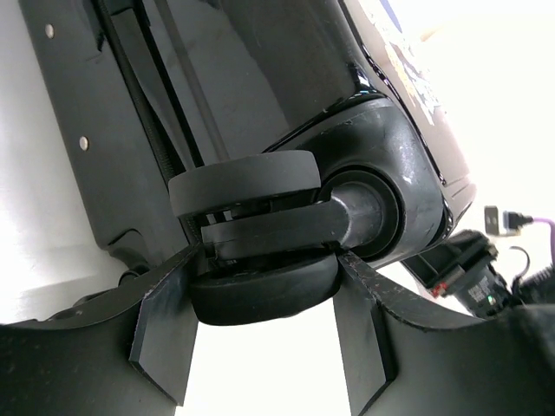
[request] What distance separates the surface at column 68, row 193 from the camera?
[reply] Around 25.6 cm.
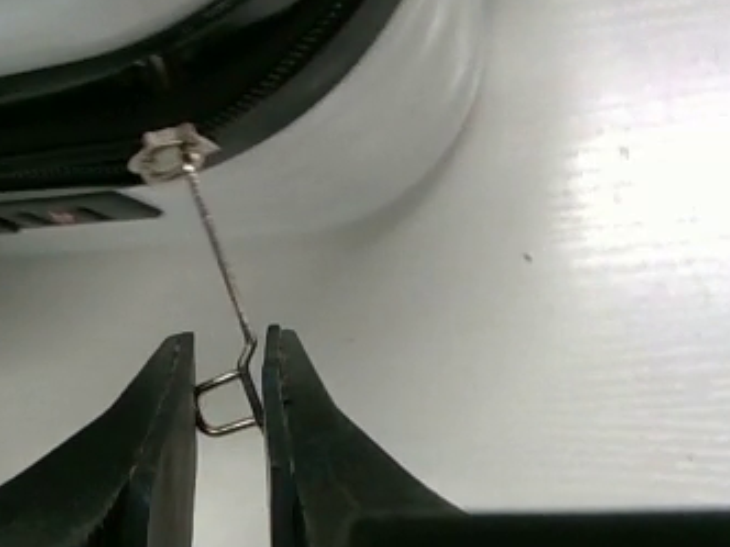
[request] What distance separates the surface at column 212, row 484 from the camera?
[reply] Around 26.4 cm.
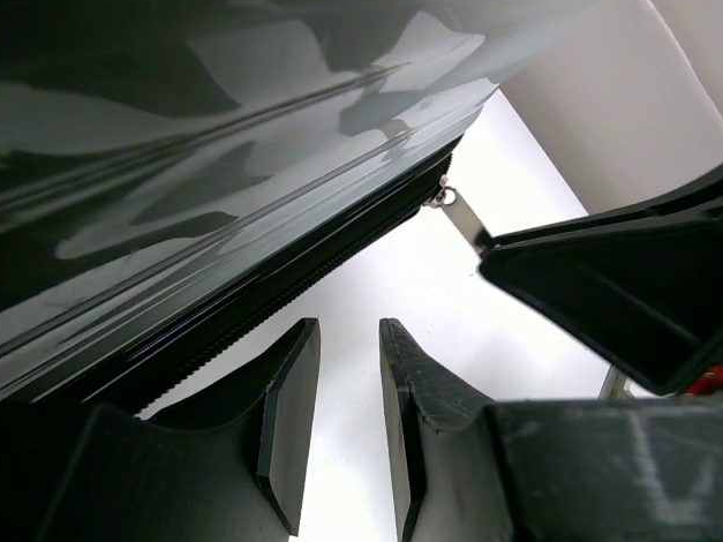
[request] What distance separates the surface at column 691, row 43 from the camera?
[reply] Around 43.4 cm.
